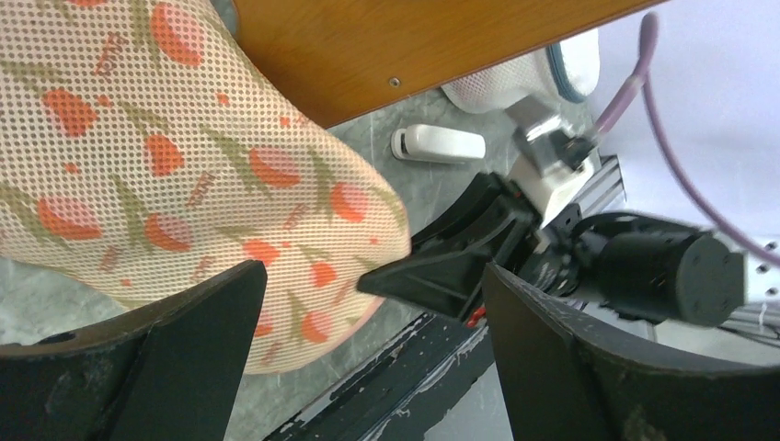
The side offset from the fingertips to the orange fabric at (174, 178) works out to 4.1 inches left.
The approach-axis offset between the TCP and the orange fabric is 2.5 inches.
